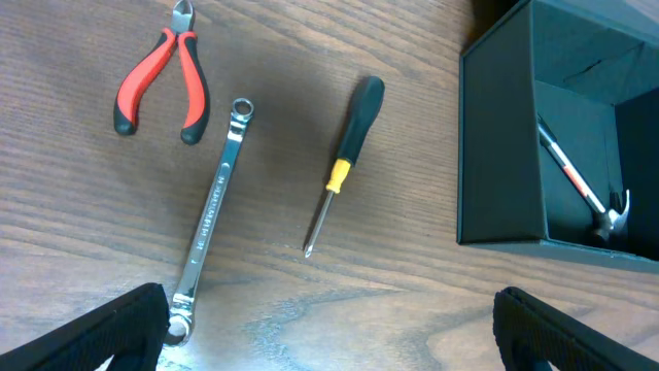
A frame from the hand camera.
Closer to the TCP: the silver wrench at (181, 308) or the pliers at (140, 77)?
The silver wrench

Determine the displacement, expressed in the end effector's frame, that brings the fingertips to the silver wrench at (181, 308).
Left by 0.091 m, then down by 0.084 m, then forward by 0.079 m

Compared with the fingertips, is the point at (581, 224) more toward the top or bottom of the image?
Top

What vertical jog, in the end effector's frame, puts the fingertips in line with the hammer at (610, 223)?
Down by 0.096 m

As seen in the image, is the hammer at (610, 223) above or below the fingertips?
Above

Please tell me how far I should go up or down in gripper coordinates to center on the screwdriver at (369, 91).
Up by 0.024 m

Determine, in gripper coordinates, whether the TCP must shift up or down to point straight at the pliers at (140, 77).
Up

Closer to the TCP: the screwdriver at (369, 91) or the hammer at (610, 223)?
The screwdriver

